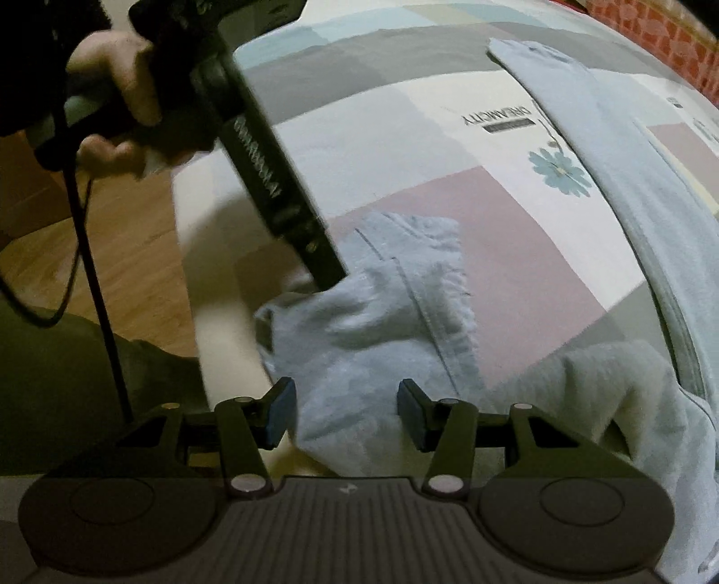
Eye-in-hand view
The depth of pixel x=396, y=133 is 11.6 inches.
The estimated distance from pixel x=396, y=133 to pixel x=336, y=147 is 2.4 inches.
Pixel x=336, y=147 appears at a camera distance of 11.4 inches.
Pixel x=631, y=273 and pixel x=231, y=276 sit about 12.7 inches from each other.
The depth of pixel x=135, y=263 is 39.9 inches.
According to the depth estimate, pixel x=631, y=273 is 8.2 inches from the camera.
